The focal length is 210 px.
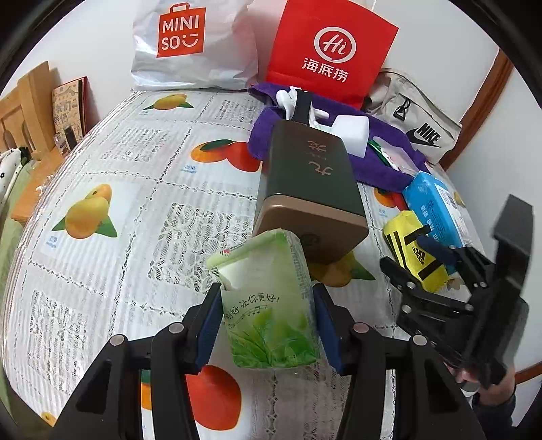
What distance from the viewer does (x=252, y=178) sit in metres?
0.21

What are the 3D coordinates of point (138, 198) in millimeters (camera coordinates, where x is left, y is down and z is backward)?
(123, -35, -168)

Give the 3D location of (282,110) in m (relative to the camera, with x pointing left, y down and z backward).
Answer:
(-0.020, -0.169, -0.246)

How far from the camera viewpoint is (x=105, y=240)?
0.14 m

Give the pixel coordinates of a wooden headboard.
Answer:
(30, 102)

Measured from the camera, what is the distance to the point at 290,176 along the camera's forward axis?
0.14 metres

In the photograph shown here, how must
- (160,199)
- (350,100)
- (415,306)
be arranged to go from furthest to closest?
1. (350,100)
2. (160,199)
3. (415,306)

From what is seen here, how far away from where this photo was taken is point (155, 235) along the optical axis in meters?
0.15

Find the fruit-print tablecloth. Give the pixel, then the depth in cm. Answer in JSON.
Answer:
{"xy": [119, 203], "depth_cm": 16.0}

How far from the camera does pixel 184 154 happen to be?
213 millimetres

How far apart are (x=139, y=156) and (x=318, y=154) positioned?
0.642ft

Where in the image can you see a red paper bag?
(329,54)

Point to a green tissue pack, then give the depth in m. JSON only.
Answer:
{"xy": [268, 301], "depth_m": 0.100}

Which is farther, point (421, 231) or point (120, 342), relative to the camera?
point (421, 231)

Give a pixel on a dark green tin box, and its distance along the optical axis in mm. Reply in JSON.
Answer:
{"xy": [310, 190], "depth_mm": 138}

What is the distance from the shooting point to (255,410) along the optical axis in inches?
4.13

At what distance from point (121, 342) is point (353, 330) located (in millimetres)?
95

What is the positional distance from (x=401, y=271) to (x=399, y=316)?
0.05 m

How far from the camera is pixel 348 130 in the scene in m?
0.24

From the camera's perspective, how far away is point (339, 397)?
120 mm

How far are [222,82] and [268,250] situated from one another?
352 millimetres

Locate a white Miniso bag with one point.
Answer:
(193,44)

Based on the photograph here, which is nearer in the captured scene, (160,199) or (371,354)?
(371,354)
